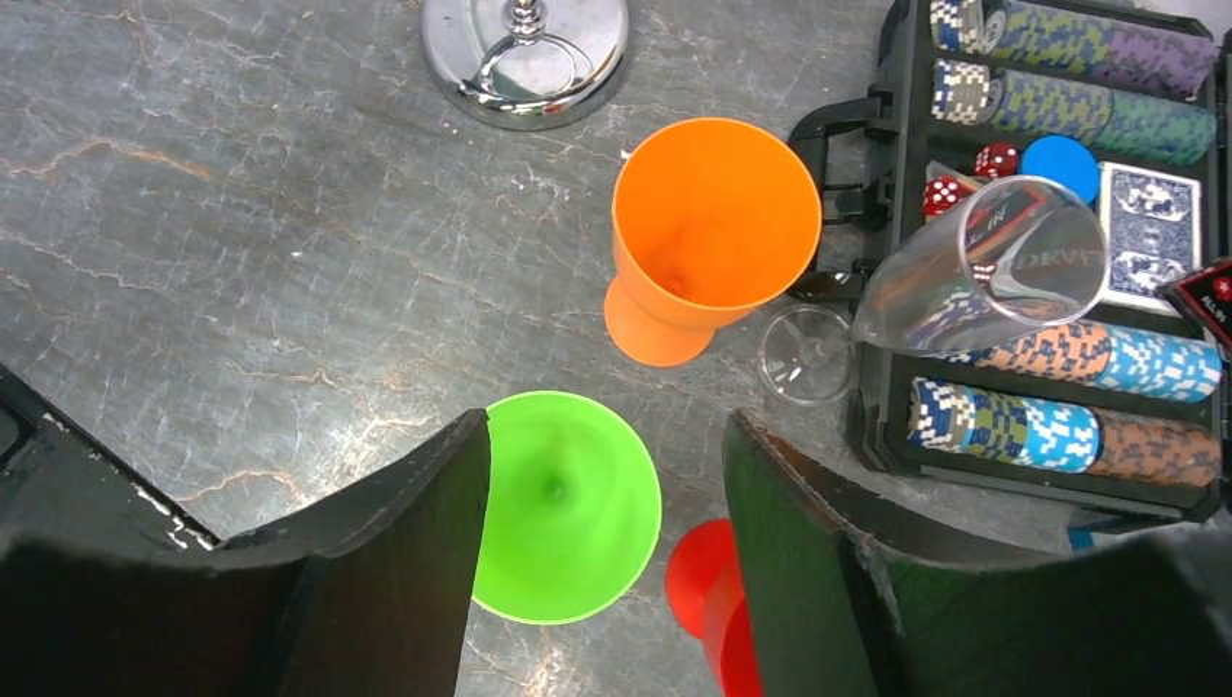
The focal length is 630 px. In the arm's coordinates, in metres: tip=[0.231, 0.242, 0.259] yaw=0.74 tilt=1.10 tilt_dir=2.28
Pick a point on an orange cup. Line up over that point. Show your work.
Orange cup: at (716, 204)
Spot straight below the gripper: (589, 453)
Offset right in the image ≈ 0.062 m
Offset up in the image ≈ 0.123 m
Image right, in the arm's axes = (cos(yaw), sin(yaw)) = (cos(0.74), sin(0.74)) = (0.738, 0.674)
Image up, in the arm's axes = (-sin(yaw), cos(yaw)) = (-0.674, 0.738)
Move = offset right · image right + offset up · image up = 0.062 · (0.738, 0.674) + 0.123 · (-0.674, 0.738) = (-0.037, 0.133) m
Target = tip + move = (0.231, 0.242) + (-0.037, 0.133) = (0.194, 0.375) m
Length of the move = √((-0.037)² + 0.133²) = 0.138 m
Lined up to begin with (within 0.02 m)? 0.138 ≥ 0.02, so no
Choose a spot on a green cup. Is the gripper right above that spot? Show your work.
Green cup: at (576, 500)
Spot straight below the gripper: (589, 453)
Offset right in the image ≈ -0.006 m
Offset up in the image ≈ -0.023 m
Image right, in the arm's axes = (cos(yaw), sin(yaw)) = (cos(0.74), sin(0.74)) = (0.738, 0.674)
Image up, in the arm's axes = (-sin(yaw), cos(yaw)) = (-0.674, 0.738)
Move = offset right · image right + offset up · image up = -0.006 · (0.738, 0.674) + (-0.023) · (-0.674, 0.738) = (0.011, -0.021) m
Target = tip + move = (0.231, 0.242) + (0.011, -0.021) = (0.242, 0.221) m
Length of the move = √(0.011² + (-0.021)²) = 0.024 m
Lined up (within 0.02 m)? 0.024 ≥ 0.02, so no
